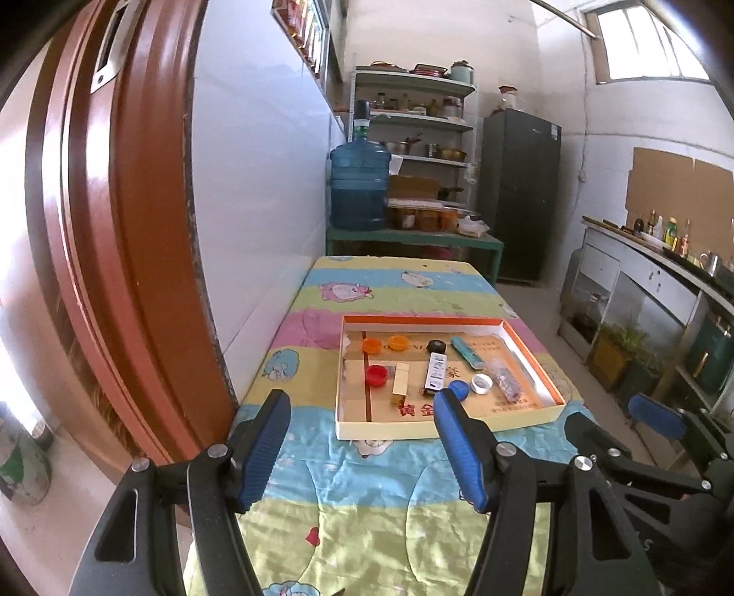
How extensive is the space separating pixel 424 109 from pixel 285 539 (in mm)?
2610

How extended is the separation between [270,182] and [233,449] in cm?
44.4

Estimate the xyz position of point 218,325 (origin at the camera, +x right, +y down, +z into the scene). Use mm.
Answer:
(-159, 6, 279)

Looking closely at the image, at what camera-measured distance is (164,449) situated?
23.2 centimetres

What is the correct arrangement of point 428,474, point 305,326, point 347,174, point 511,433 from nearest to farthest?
point 428,474 < point 511,433 < point 305,326 < point 347,174

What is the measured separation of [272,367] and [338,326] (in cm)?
15.1

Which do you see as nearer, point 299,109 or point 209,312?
point 209,312

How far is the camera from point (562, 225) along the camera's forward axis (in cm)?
188.2

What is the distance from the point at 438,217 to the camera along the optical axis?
1.199 m

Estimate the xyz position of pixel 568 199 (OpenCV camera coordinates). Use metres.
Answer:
(1.728, -1.018, 1.752)

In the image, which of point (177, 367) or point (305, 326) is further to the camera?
point (305, 326)

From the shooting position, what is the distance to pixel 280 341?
45.4cm

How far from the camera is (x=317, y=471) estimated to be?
0.255 meters

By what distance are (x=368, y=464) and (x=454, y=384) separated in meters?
0.159

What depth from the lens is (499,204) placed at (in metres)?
1.855

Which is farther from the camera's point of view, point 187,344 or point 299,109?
point 299,109

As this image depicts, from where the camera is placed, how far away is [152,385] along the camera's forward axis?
0.641ft

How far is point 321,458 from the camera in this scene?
0.883 ft

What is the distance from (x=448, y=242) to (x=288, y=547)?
1209mm

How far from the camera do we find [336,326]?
19.67 inches

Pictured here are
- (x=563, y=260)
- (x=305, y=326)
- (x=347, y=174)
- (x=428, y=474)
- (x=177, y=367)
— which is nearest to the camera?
(x=177, y=367)

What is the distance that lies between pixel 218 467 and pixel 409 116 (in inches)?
92.17

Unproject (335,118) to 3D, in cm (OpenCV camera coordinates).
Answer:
(-14.4, -100.4, 114.0)
